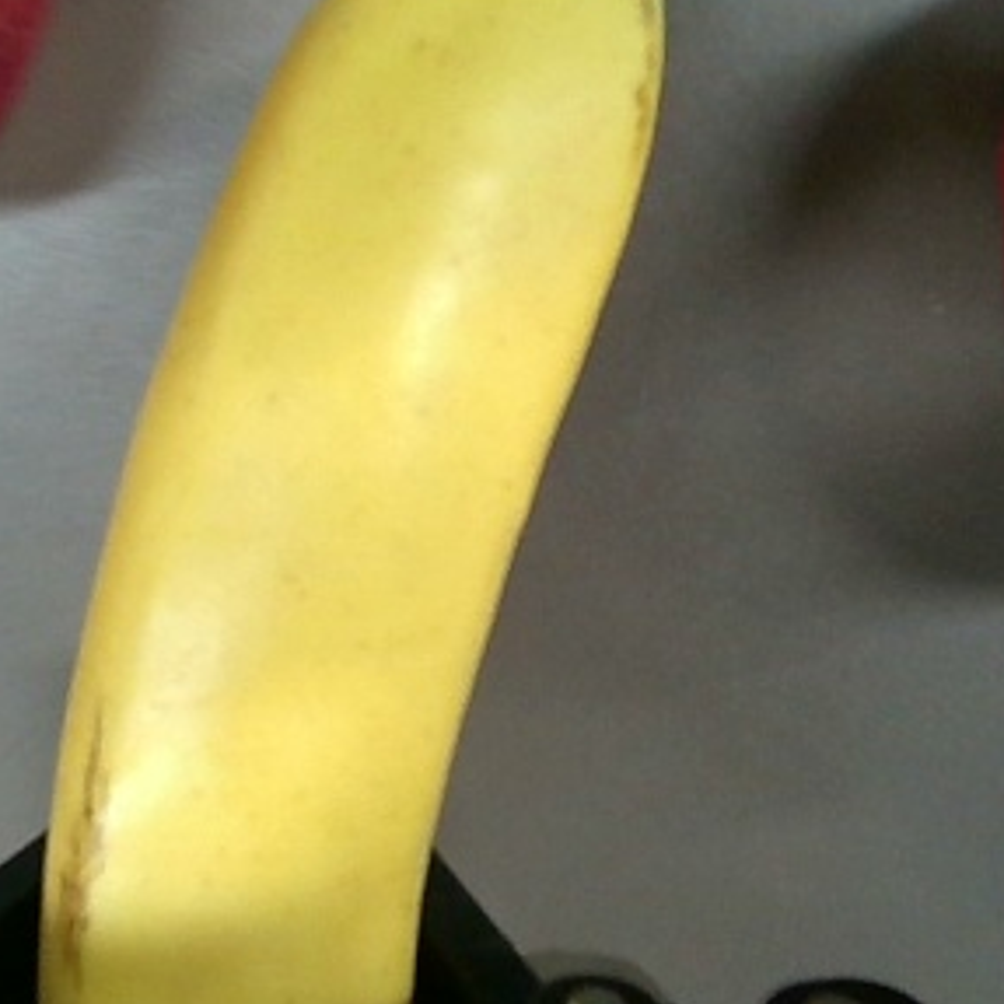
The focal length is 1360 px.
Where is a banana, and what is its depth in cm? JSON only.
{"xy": [411, 253], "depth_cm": 10.7}
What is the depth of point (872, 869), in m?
0.194
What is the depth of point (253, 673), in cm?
10.9
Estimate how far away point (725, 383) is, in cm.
18.4
